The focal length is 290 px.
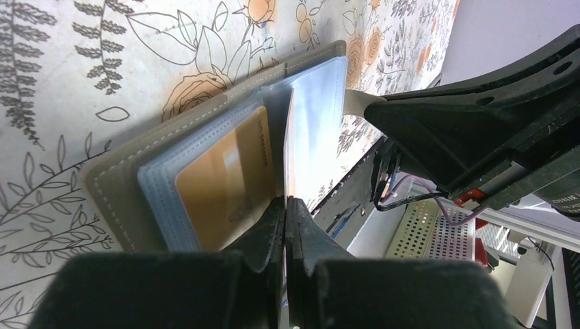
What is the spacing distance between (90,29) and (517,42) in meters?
0.707

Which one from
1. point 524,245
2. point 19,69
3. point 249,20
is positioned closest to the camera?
point 19,69

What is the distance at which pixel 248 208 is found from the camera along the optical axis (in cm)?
13.8

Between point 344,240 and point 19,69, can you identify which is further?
point 344,240

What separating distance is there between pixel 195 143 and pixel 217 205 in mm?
29

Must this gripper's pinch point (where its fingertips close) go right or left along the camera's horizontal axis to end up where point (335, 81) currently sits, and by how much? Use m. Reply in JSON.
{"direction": "right", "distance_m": 0.028}

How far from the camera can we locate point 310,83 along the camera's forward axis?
0.156 m

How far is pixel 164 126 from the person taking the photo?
9.9cm

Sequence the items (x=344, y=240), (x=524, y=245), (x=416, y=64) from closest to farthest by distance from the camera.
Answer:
(x=344, y=240), (x=416, y=64), (x=524, y=245)

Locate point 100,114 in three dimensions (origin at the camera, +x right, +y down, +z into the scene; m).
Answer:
(-0.055, -0.015, 0.084)

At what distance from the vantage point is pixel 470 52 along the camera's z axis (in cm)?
60.1

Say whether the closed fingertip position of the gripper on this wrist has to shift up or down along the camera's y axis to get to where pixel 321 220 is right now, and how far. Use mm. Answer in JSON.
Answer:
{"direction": "down", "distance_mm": 29}

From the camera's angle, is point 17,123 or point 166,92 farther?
point 166,92

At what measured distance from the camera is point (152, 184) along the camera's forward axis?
0.091m

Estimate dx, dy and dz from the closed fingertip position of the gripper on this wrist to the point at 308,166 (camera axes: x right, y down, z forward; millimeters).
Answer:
(13, -20, 40)

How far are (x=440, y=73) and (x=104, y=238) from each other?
2.310 feet

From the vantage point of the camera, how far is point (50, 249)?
83 millimetres

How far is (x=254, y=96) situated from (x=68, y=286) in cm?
10.6

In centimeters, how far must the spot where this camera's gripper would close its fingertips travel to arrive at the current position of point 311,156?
4.9

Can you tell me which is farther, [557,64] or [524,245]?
[524,245]

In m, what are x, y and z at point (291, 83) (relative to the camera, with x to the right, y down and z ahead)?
(0.000, -0.041, 0.143)

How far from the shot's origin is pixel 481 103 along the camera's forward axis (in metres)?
0.162

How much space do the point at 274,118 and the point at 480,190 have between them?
135mm

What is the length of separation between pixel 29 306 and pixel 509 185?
0.216m

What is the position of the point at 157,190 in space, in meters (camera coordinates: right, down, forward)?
(-0.042, 0.007, 0.093)

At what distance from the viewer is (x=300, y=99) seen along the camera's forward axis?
154 mm

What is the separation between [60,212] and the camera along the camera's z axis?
82 millimetres
